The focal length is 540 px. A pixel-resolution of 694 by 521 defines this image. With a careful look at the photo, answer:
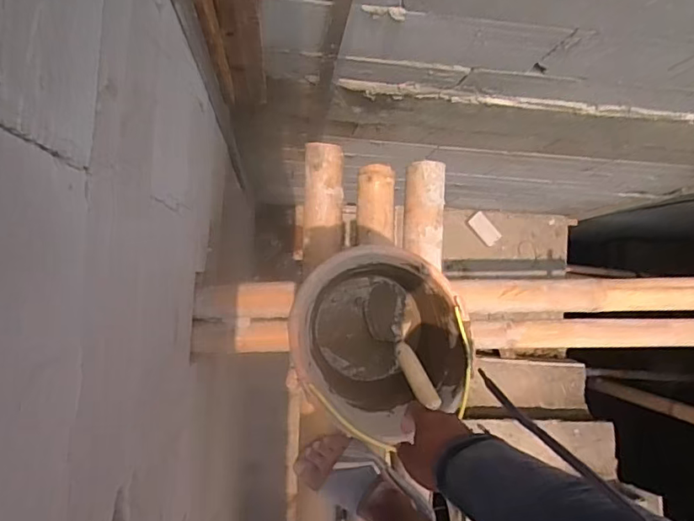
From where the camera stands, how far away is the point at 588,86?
3.980 feet

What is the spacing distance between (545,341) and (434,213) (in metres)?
0.405

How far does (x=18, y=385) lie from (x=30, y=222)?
4.11 inches

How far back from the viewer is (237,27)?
99.0cm

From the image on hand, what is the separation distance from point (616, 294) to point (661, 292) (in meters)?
0.128

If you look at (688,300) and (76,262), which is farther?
(688,300)

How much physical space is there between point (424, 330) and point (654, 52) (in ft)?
2.270

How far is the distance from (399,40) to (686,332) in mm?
962

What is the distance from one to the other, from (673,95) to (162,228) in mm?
1188

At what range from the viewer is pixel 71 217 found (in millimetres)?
421

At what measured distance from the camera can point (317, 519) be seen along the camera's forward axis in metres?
1.099

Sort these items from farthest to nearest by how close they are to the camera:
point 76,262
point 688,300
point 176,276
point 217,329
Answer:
point 688,300 > point 217,329 > point 176,276 > point 76,262

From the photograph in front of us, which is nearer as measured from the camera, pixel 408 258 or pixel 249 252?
pixel 408 258

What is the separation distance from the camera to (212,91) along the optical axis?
1.098m

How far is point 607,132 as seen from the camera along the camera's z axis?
1.611m

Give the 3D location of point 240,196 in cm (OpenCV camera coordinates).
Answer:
(-49.5, -29.9, 250.6)

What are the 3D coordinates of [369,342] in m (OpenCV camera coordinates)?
(0.044, 0.162, 1.063)

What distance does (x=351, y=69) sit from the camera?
120.6 centimetres

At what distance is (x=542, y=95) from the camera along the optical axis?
127.1 cm

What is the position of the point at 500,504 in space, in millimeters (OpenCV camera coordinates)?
(143, 226, 501)

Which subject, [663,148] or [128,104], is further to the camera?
[663,148]

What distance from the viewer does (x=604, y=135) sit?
1.624m

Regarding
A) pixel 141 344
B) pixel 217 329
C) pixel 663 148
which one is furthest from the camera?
pixel 663 148
